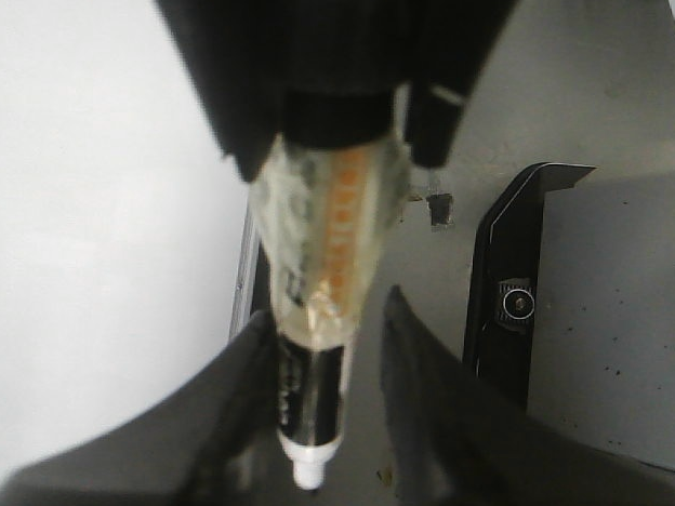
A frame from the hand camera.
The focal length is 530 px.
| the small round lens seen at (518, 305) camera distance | 846 mm. |
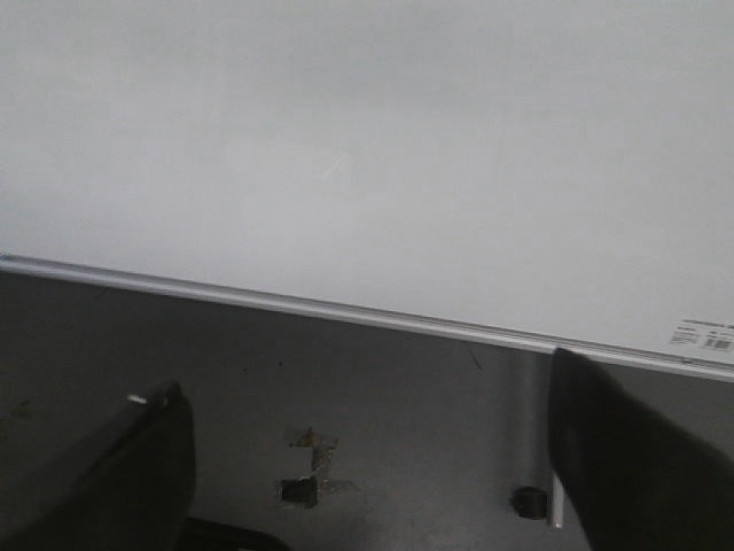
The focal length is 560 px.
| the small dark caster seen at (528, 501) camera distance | 963 mm. |
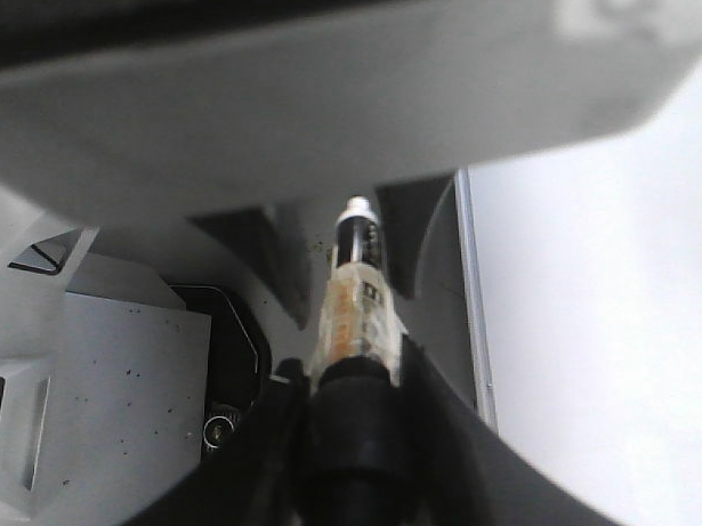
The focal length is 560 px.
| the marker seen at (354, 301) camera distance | 126 mm. |
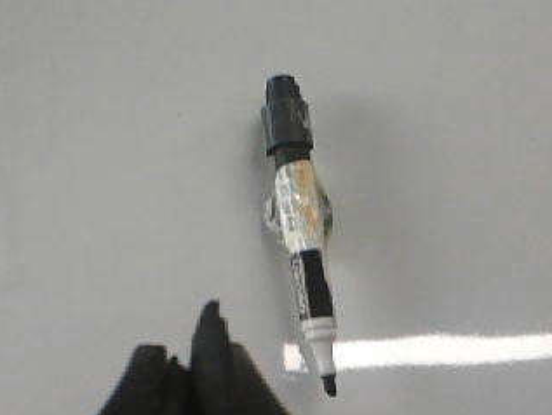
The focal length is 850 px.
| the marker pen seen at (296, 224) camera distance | 358 mm. |
